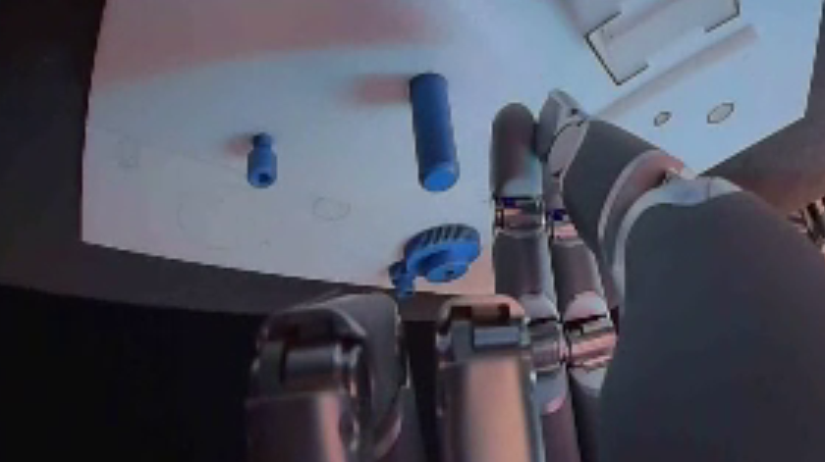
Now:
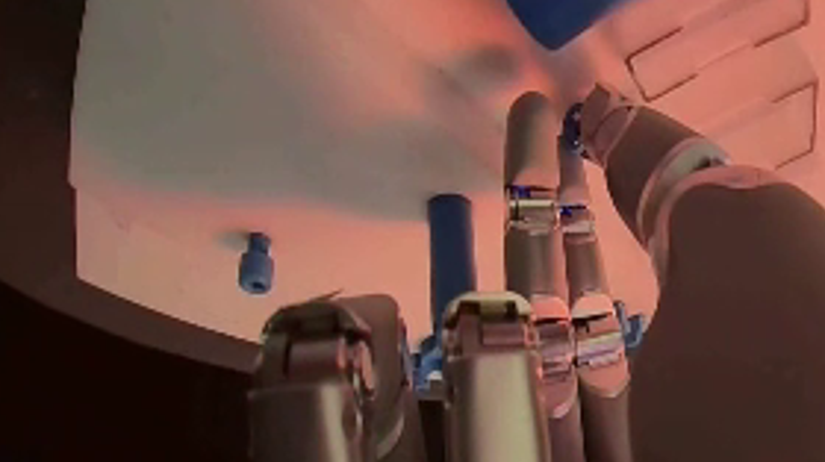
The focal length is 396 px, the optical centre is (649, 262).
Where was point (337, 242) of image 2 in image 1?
[331, 134]
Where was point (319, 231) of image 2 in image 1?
[316, 124]
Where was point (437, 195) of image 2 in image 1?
[418, 75]
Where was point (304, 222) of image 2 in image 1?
[305, 119]
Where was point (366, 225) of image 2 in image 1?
[357, 112]
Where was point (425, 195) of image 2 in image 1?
[408, 77]
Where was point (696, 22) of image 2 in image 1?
out of view
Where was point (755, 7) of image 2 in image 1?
out of view
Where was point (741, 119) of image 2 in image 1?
out of view
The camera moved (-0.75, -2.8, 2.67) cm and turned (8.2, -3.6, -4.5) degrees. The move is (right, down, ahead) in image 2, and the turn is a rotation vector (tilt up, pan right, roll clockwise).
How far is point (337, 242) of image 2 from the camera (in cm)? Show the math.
Same point in image 1: (331, 134)
Lens distortion: too large to triangulate
Estimated depth ≈ 12.1 cm
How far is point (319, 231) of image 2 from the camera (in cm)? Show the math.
Same point in image 1: (316, 124)
Lens distortion: too large to triangulate
Estimated depth ≈ 11.2 cm
